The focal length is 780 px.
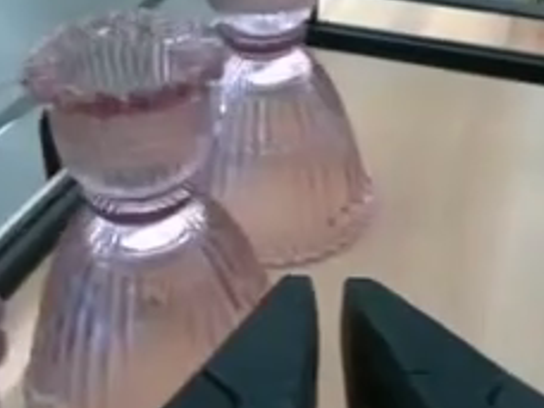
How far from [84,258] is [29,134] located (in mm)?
1960

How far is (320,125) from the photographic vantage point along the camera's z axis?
23.5 cm

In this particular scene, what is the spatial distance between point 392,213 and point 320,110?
0.056 metres

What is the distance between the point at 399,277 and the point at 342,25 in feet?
1.407

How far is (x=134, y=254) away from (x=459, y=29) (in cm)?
54.2

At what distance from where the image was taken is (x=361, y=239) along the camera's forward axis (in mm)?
256

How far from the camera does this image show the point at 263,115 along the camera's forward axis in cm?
22.5

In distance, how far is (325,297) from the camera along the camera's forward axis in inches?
9.31

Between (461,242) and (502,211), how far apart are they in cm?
2.4

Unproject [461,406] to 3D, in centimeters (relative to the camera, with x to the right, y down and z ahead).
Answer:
(1.7, 1.8, 6.9)

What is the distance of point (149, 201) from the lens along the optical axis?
6.13 inches

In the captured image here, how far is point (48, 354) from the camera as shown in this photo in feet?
0.581

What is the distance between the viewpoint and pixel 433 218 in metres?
0.270

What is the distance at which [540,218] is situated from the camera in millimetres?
270

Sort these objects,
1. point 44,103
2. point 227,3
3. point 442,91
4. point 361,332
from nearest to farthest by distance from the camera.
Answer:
point 361,332, point 44,103, point 227,3, point 442,91

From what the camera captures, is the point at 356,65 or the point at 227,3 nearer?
the point at 227,3

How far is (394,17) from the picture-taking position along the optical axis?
661 mm

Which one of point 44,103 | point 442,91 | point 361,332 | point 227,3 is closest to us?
point 361,332

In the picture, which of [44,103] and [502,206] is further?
[502,206]

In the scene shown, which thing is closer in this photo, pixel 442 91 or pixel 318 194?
pixel 318 194

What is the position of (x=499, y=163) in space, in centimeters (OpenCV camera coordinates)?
(8.7, -1.6, 29.5)

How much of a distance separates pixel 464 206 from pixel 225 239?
0.126 meters

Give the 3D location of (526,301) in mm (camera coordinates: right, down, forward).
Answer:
(77, 30, 238)
